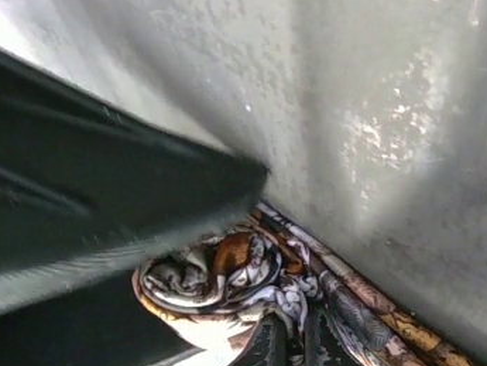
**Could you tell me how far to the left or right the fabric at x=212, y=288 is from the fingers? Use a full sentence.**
Compared with the fingertips, the fabric at x=212, y=288 sits off to the side by 21 mm to the left.

